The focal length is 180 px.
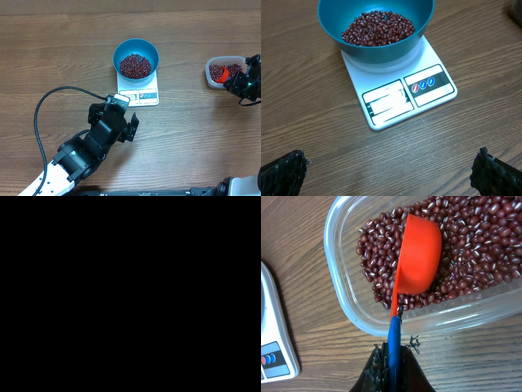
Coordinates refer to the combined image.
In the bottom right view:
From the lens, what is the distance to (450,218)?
0.141 m

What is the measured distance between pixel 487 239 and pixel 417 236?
57 mm

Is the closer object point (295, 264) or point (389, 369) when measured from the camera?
point (389, 369)

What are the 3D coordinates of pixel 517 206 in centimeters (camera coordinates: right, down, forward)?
(8.8, -6.1, 11.8)

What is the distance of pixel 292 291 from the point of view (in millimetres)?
282

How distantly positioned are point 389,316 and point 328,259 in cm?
9.6

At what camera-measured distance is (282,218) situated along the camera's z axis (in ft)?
0.927

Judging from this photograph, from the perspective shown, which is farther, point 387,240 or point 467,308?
point 387,240

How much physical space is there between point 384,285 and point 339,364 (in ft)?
0.498

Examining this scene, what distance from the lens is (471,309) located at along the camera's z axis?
10.0cm

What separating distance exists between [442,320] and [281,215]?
304 mm

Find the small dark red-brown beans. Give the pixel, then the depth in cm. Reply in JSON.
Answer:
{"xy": [480, 245], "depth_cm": 13.7}

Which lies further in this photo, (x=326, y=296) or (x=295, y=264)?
(x=295, y=264)

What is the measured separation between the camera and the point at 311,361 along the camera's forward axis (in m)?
0.273

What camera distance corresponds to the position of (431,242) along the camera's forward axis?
12.5 centimetres

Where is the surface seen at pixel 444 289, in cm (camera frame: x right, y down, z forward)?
(4.5, -0.4, 14.7)

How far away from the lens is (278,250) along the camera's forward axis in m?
0.291

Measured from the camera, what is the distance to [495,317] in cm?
9.9

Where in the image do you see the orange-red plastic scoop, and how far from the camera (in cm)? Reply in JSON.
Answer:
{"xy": [418, 256], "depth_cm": 12.5}

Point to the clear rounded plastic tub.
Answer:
[342, 299]
